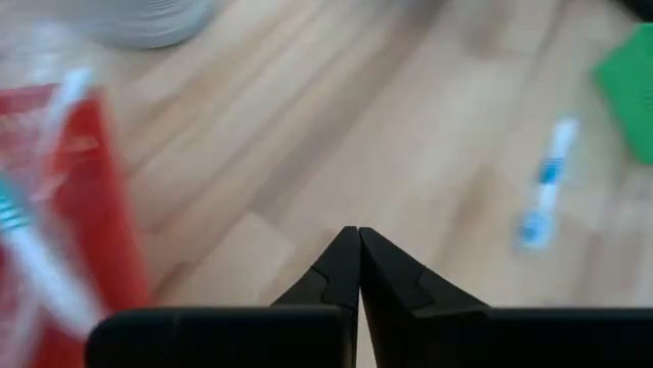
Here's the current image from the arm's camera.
Give the 3D distance separating the point at 459,186 and the point at 424,123. (in mm) A rough figure will do. -> 63
Distance of the point at 424,123 from the lens, in mm? A rough figure will do. -> 292
distance camera the point at 314,271
(in mm) A rough figure will do. -> 74
Is the point at 459,186 more distant from the camera than 100 mm? Write 1 for yes and 0 for no. -> 1
Estimate the true distance between the point at 134,162 and the point at 314,271. (in mm) A rough figure will do. -> 190
Could you work out the distance between the point at 170,106 and the point at 96,15, in mm? A rough figure will do. -> 68
Does the point at 170,106 or the point at 84,174 sit farther from the camera? -> point at 170,106
